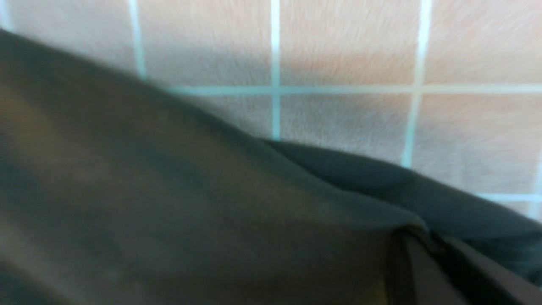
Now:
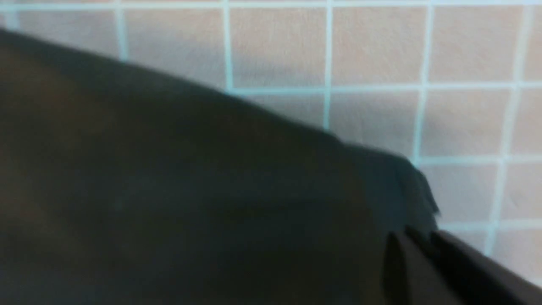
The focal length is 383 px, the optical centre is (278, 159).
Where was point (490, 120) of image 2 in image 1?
out of view
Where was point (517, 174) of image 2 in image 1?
out of view
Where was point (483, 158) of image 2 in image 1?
out of view
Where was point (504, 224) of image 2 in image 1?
out of view
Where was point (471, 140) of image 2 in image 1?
out of view
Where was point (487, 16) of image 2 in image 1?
out of view
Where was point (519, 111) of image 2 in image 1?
out of view
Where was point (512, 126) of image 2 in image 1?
out of view
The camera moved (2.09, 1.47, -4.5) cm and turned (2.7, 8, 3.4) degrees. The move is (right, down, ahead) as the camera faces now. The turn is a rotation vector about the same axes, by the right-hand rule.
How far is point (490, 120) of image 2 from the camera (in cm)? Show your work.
Same point in image 1: out of view, so can't triangulate
Depth by eye ≈ 18.2 cm
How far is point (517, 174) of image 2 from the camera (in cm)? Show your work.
Same point in image 1: out of view, so can't triangulate
Depth by eye ≈ 19.1 cm
